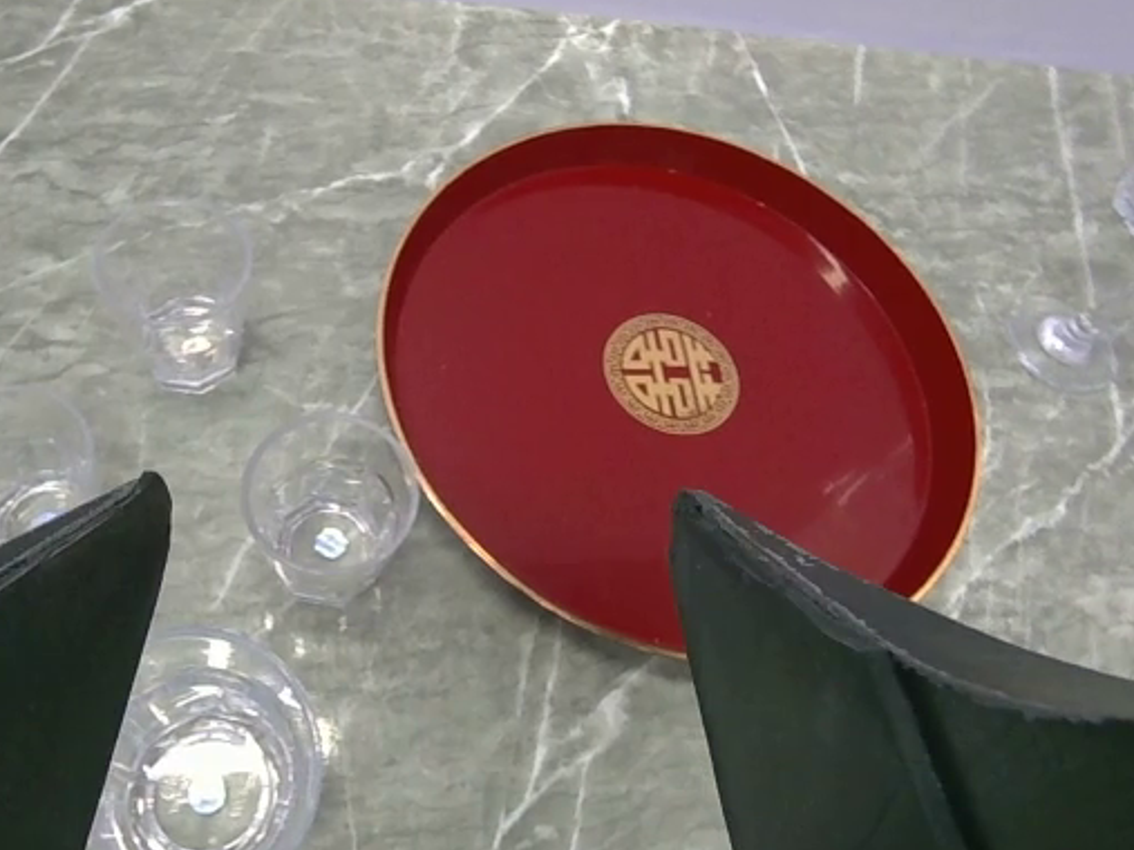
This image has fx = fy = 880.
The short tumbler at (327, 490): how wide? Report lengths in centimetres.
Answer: Just about 7.5 centimetres.
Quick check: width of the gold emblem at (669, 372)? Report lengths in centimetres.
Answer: Approximately 7.2 centimetres.
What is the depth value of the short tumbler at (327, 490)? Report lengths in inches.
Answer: That's 15.5 inches.
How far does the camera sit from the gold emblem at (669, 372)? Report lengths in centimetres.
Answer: About 44.6 centimetres.
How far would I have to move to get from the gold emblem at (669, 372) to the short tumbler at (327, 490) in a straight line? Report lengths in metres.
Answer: ~0.183 metres
